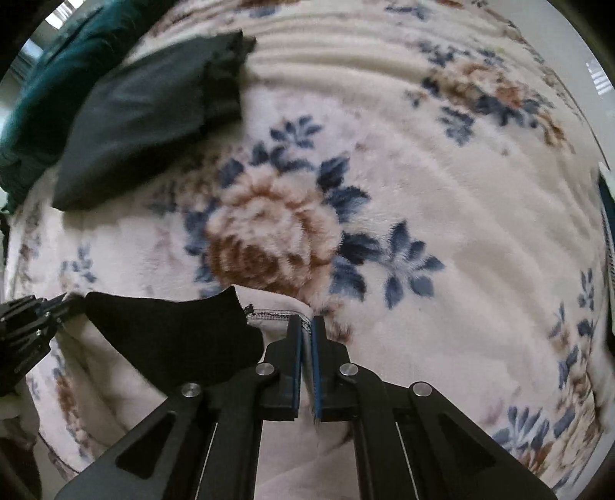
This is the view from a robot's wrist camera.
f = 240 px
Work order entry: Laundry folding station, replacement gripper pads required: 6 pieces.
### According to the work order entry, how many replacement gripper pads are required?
The work order entry requires 6 pieces.

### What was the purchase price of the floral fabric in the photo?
The price of the floral fabric cannot be determined from the photo.

### How much distance separates the camera from the floral fleece blanket at pixel (442, 173), in centimetres? Digits only.
16.2

### How far are the point at pixel (277, 316) and the spot at (189, 175) from each other, in centimetres? Digits only.
15.6

### Now find how far the point at pixel (169, 339) is from the spot at (449, 336). Give it in centimetres. Digits only.
22.6

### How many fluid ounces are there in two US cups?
16 US fluid ounces.

### Are the camera and the point at pixel (277, 316) separated by more than 20 centimetres? (yes/no)
No.

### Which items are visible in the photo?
The photo shows a floral cloth, a folded dark grey cloth, teal fabric, a piece of black and pale fabric, and dark mechanical grippers.

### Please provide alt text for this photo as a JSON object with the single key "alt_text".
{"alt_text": "A robotic gripper holds a piece of black and pale fabric above a cream cloth with a floral print."}

